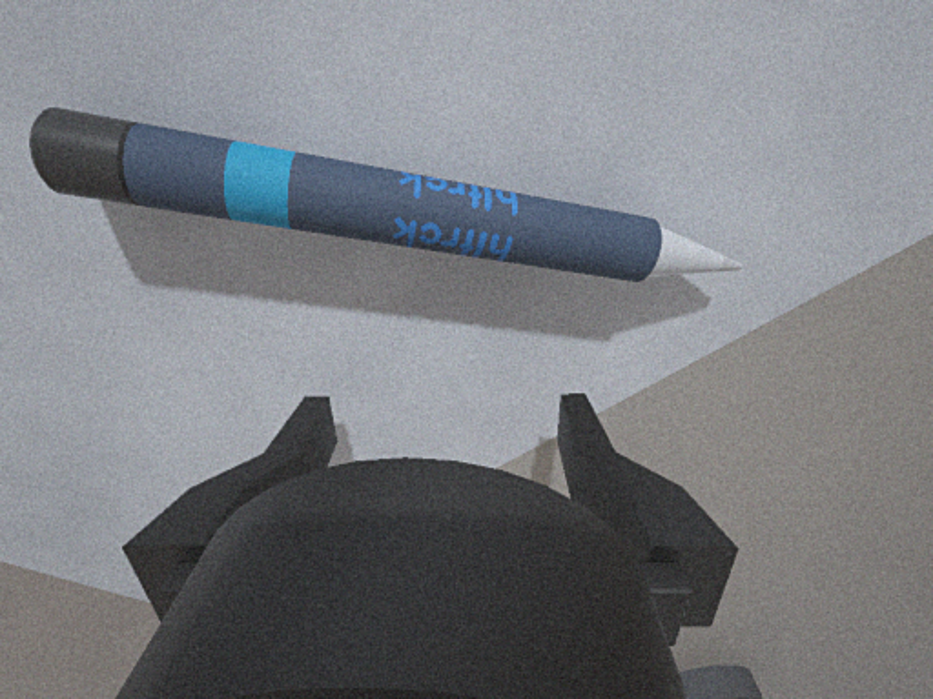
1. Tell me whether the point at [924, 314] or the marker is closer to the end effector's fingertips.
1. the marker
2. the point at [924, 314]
1
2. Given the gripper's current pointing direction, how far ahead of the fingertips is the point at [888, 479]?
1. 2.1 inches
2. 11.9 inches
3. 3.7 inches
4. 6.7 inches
1
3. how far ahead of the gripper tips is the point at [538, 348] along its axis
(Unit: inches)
0.6 inches
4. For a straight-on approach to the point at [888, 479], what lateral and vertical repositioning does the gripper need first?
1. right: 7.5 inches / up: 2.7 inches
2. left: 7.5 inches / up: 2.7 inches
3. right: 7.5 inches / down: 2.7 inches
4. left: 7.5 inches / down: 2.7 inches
3
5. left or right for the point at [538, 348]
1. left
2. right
2
